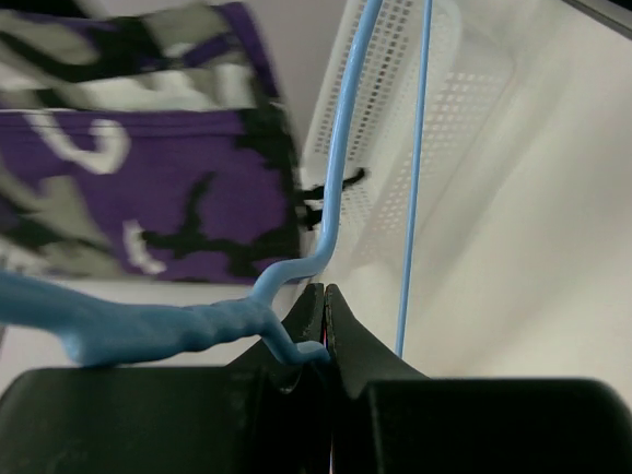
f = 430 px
The extra depth of the spot at pixel 303,90 over the spot at pixel 499,372 is 27.7 centimeters.
Comparing how far the spot at pixel 315,79 and the spot at pixel 342,291 are from the camera, the nearer is the spot at pixel 315,79.
Comparing the spot at pixel 507,336 with the spot at pixel 302,305, the object at greater depth is the spot at pixel 507,336.
In camera coordinates, the spot at pixel 433,144 has a depth of 41.9 centimeters.
